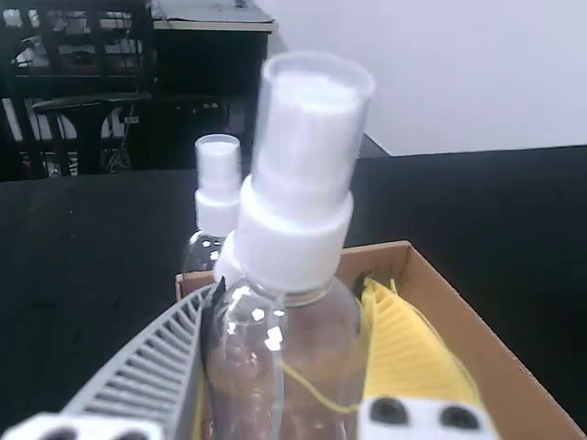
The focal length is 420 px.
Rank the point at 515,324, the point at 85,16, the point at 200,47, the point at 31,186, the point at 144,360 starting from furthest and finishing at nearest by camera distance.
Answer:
1. the point at 200,47
2. the point at 85,16
3. the point at 31,186
4. the point at 515,324
5. the point at 144,360

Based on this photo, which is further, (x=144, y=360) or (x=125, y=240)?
(x=125, y=240)

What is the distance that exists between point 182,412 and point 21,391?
0.703 ft

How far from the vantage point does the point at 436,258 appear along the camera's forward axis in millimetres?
382

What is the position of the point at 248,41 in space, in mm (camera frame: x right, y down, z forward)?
(-157, -775, 1850)

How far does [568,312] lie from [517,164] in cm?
28.8

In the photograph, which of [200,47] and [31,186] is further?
[200,47]

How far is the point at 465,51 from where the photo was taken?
3.308 ft

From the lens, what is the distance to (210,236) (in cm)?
21.7

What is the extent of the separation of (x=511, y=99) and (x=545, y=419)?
86.4 centimetres

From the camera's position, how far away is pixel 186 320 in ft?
0.335

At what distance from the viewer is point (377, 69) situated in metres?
1.391

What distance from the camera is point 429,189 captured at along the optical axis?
494 millimetres

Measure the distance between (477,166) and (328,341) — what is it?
0.530 metres

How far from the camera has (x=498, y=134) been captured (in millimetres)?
952

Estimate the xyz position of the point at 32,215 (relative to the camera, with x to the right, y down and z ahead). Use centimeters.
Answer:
(-23.4, -0.1, 39.0)

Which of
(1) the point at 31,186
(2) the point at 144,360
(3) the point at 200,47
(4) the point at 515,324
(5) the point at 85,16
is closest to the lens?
(2) the point at 144,360

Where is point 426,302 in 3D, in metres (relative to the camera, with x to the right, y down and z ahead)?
(0.095, 0.057, 0.276)

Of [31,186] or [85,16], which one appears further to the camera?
[85,16]

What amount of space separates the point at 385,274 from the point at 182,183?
10.34 inches

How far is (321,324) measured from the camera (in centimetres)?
9.4

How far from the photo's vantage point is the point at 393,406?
7.6 centimetres

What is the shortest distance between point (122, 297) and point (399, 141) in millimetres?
1164
